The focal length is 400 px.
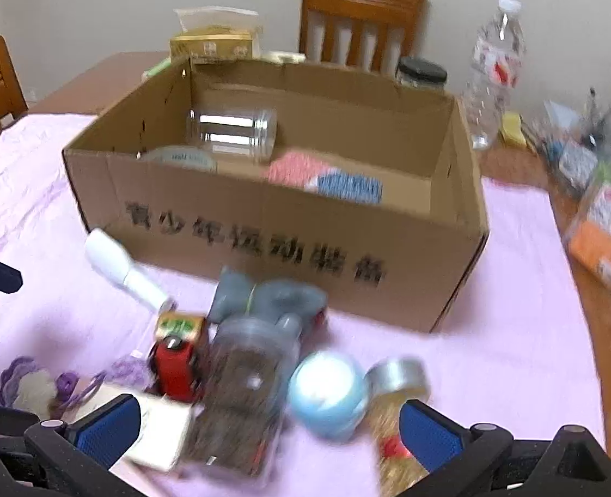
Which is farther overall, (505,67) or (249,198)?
(505,67)

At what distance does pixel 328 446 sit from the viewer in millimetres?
226

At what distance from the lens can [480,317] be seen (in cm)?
31.1

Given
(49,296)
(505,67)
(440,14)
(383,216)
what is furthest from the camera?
(440,14)

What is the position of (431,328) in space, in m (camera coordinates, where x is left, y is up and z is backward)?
(-0.093, -0.056, -0.285)

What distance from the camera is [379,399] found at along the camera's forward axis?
0.22 meters

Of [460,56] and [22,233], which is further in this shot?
[460,56]

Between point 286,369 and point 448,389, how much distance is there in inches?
4.81

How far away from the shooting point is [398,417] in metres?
0.21

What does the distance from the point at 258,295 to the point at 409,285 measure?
0.10 m

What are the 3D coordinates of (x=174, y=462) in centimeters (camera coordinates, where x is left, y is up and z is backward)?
(7.0, -11.4, -18.9)

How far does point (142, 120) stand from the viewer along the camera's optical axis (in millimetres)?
351

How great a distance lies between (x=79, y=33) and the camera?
1.37m

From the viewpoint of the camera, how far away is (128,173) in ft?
0.82

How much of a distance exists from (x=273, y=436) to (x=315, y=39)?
1.32m

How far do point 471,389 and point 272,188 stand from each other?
195mm

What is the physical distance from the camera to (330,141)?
1.453 ft
